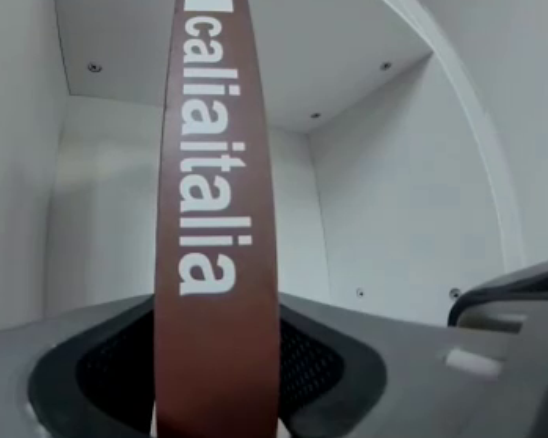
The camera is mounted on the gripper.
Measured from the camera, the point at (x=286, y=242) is 35.1 cm away.
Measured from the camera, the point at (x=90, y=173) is 20.4 cm away.
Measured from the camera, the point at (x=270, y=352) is 7.8 cm away.
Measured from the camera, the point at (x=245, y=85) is 8.5 cm away.
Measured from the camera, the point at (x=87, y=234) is 19.9 cm away.
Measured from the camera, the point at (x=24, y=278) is 12.0 cm away.
